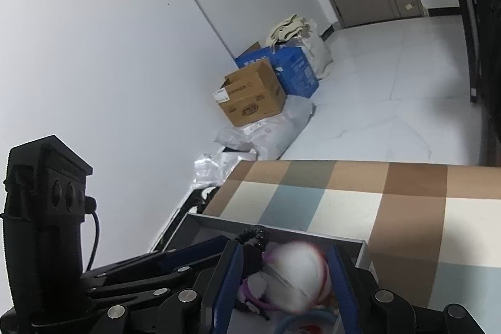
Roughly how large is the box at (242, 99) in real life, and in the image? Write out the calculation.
Real size ~ 28.6 cm
Edge pixels: (223, 110), (278, 80)
Size in pixels = sqrt((278 - 223)**2 + (110 - 80)**2) = 63 px
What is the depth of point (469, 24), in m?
0.523
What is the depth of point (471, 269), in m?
0.138
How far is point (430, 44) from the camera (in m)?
1.205
